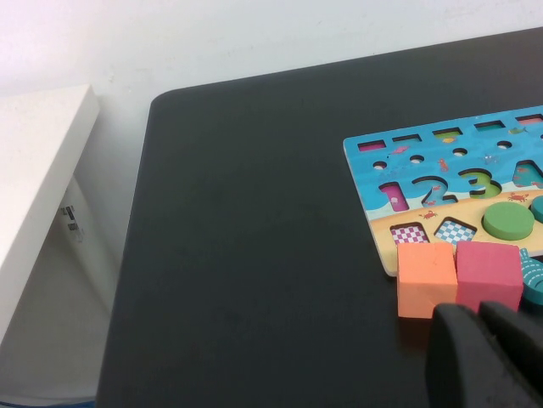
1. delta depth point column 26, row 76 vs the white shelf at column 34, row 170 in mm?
around 123 mm
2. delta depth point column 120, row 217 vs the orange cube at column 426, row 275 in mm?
around 423 mm
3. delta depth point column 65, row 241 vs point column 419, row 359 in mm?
around 318 mm
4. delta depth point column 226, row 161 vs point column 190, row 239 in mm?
around 81 mm
